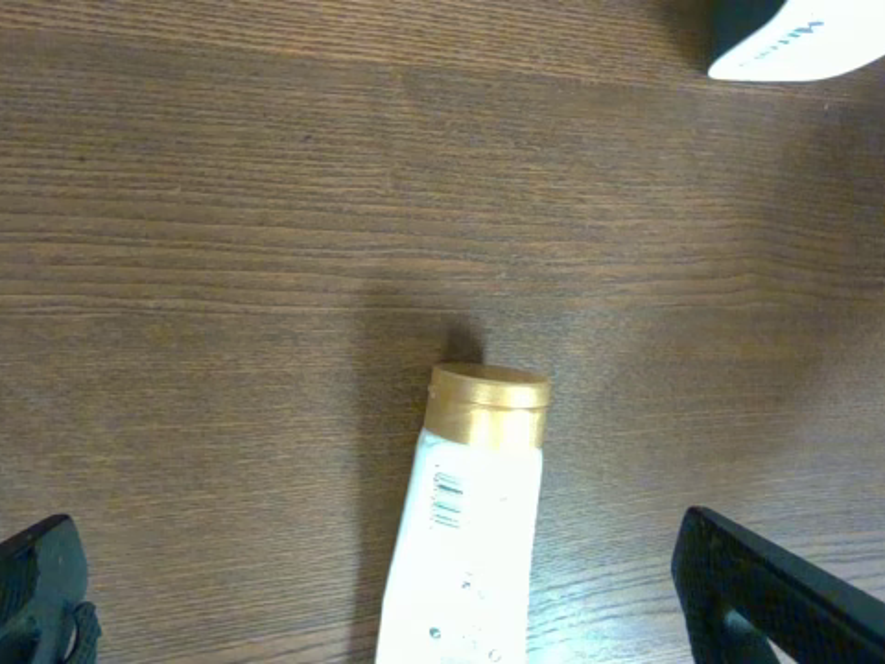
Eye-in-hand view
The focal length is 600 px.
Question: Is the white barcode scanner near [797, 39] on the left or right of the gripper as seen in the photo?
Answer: right

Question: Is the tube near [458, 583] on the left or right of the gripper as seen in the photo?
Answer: right

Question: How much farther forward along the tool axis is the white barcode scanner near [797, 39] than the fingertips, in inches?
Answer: 8.5 inches

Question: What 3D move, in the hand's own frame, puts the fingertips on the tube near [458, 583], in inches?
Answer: right by 1.2 inches; down by 4.8 inches; forward by 3.9 inches

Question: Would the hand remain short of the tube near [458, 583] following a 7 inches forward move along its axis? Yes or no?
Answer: no

